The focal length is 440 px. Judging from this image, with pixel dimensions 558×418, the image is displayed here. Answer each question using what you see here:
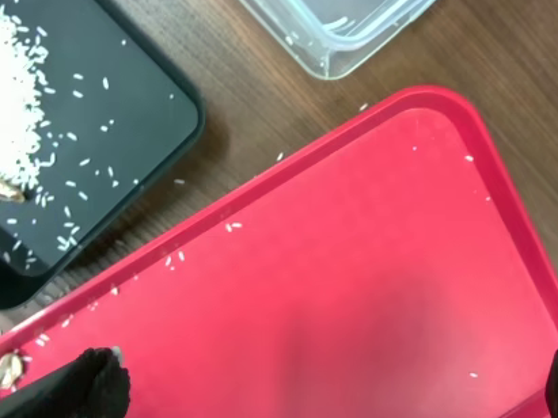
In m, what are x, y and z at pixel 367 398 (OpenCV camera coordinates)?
(0.071, 0.153, 0.345)

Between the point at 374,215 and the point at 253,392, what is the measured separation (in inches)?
6.50

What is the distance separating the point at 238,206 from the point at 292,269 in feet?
0.201

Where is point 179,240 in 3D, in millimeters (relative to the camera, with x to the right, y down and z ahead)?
(-67, 22, 318)

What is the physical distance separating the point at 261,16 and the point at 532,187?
9.54 inches

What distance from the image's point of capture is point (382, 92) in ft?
1.030

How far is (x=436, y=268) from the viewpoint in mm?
332

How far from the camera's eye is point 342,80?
312mm

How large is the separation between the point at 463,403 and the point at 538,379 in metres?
0.070

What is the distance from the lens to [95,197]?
12.42 inches

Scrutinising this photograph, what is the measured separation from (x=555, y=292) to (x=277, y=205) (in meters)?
0.232

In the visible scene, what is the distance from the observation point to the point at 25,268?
1.050 feet

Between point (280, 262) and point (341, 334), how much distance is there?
2.96 inches

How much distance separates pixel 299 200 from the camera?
1.054ft

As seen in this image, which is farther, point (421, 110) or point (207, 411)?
point (207, 411)

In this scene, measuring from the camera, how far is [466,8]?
1.008 ft

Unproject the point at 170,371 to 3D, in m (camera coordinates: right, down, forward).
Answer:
(-0.079, 0.120, 0.337)

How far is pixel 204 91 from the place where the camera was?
1.018 ft

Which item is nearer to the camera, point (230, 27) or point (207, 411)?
point (230, 27)

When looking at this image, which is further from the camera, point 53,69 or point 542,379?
point 542,379

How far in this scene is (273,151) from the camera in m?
0.317
